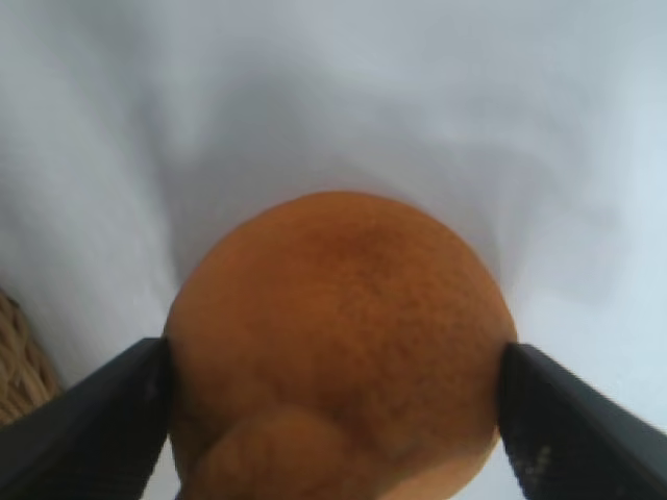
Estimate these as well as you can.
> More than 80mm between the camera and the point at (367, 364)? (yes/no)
Yes
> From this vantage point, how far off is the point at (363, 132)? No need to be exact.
About 117mm.
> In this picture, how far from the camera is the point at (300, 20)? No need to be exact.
It's 107mm away.
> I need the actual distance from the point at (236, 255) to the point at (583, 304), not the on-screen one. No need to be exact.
I get 80mm.
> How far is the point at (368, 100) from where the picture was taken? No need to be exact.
It's about 113mm away.
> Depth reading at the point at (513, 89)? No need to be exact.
It's about 107mm away.
